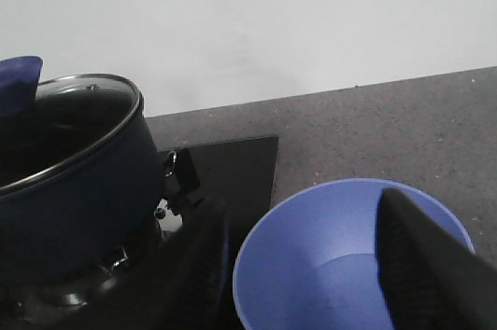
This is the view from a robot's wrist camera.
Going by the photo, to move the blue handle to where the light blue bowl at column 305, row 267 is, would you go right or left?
right
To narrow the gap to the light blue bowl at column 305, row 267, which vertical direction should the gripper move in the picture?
down
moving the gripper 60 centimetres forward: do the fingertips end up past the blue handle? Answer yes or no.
yes
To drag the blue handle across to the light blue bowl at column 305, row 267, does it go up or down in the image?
down
